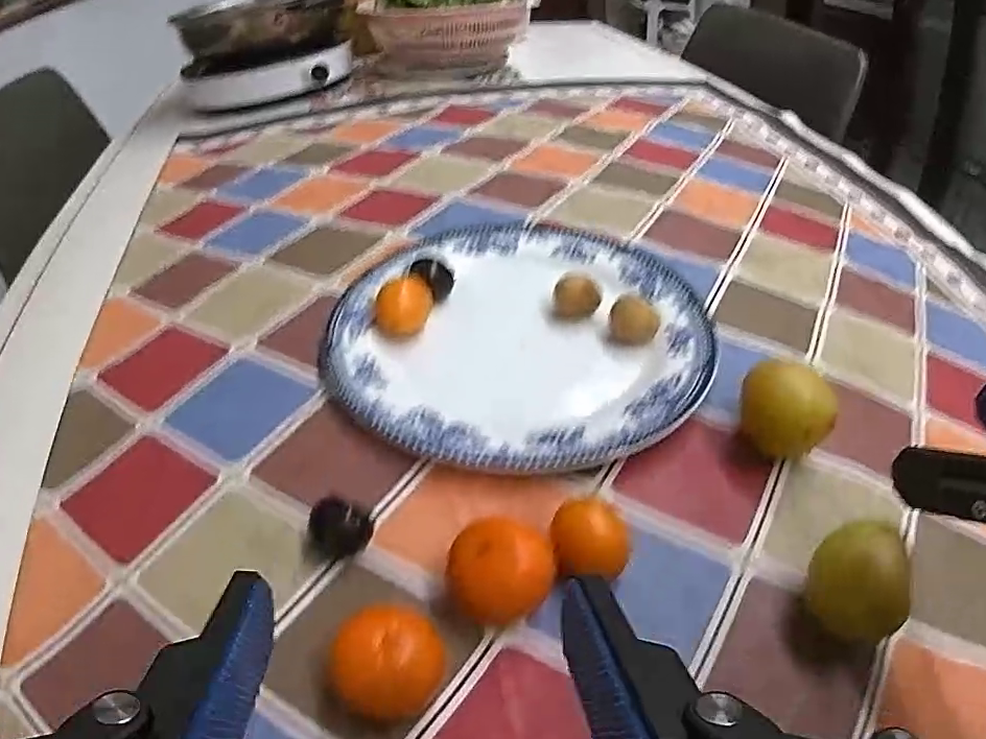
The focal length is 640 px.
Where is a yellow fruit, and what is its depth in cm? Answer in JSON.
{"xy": [855, 592], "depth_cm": 18.8}
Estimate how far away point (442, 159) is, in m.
0.564
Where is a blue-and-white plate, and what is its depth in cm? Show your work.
Position in the image: (502, 385)
Opposite edges: (322, 348), (715, 348)
Size in the image = 715 - 322 = 393 px
Actual size ~ 21.6 cm
Depth = focal length * actual size / size in the image = 640 * 21.6 / 393 = 35.2 cm
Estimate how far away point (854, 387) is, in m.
0.308
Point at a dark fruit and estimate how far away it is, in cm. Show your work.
Position in the image: (339, 526)
Opposite edges: (309, 516), (368, 543)
Size in the image = sqrt((368 - 309)**2 + (543 - 516)**2) = 65 px
Actual size ~ 2.6 cm
Depth = focal length * actual size / size in the image = 640 * 2.6 / 65 = 25.6 cm
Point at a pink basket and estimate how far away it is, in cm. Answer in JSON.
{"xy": [438, 37], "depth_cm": 71.8}
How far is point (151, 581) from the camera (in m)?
0.265
